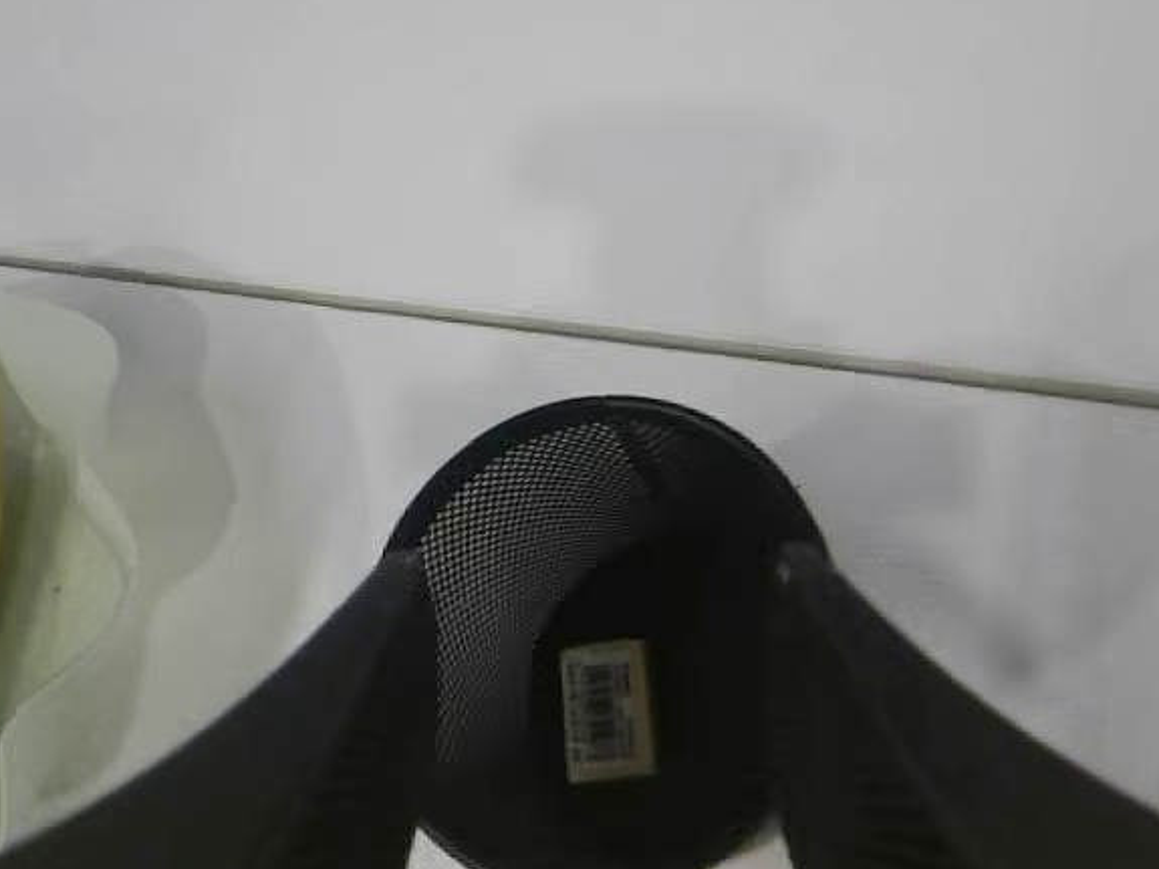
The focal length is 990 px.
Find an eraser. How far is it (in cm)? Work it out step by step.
Location: (609, 708)
Opposite edges: (563, 715), (649, 707)
Span in pixels = √((649 − 563)² + (715 − 707)²) = 86 px
Actual span ≈ 2.2 cm
Depth = focal length × actual span ÷ span in pixels = 990 × 2.2 ÷ 86 = 25.3 cm
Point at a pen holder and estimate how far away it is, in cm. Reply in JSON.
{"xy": [557, 507], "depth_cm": 22.1}
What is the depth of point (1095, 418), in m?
0.26
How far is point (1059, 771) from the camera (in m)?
0.07
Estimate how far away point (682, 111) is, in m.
0.33
